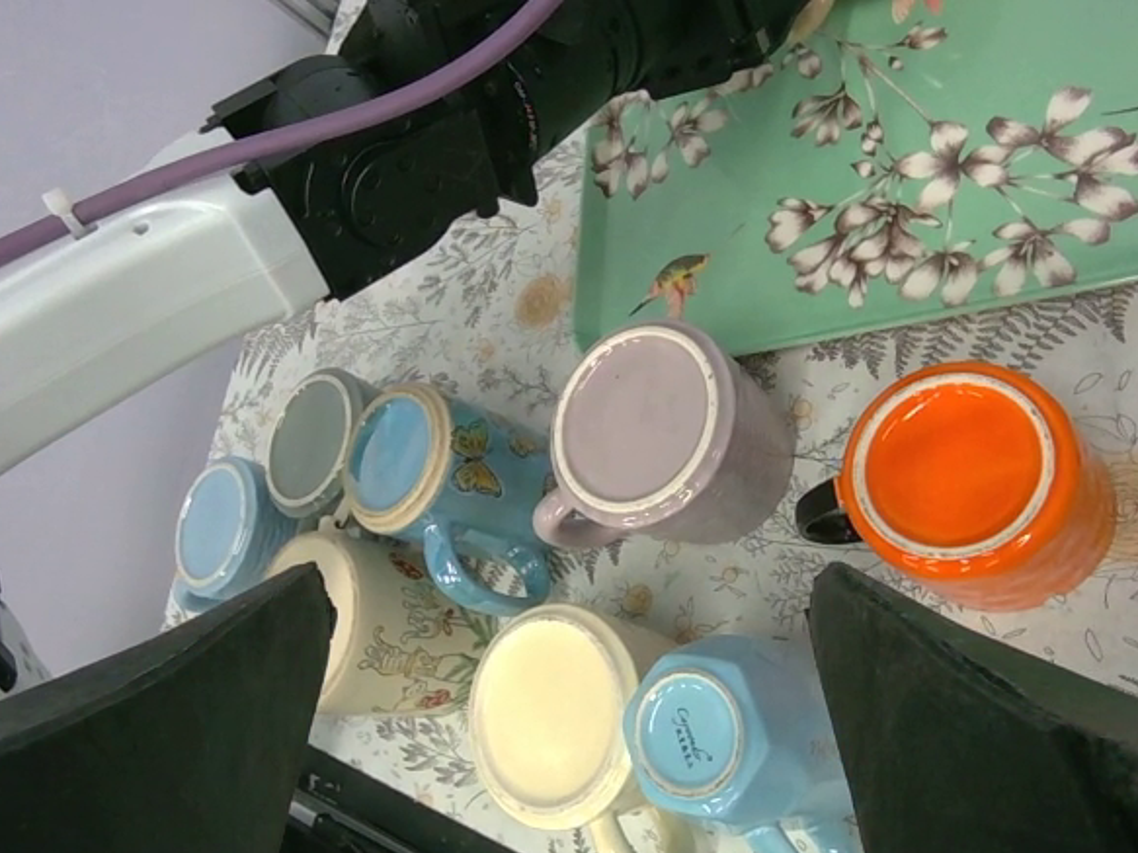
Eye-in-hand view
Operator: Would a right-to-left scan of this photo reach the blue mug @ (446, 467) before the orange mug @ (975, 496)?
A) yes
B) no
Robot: B) no
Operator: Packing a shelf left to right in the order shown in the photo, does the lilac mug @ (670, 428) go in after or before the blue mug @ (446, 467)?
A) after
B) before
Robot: A) after
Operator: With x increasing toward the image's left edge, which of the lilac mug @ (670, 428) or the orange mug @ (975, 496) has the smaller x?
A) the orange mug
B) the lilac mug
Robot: A) the orange mug
